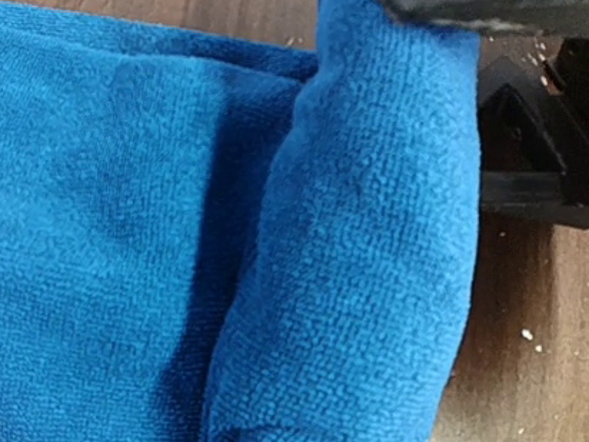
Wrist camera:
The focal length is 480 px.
### distance from camera to point 483,112 (m)?
About 0.154 m.

### So which is further, point 539,158 or point 129,268?
Point 539,158.

### Depth estimate for point 103,139, please. Measure in m.
About 0.110 m.

### From where this photo was taken, how far away is point 390,206 (m)?
About 0.079 m.

### Farther one, point 16,145 or point 368,173?
Point 16,145.

### What's the length of the vector from point 483,112 to point 103,139 (m)?
About 0.121 m.

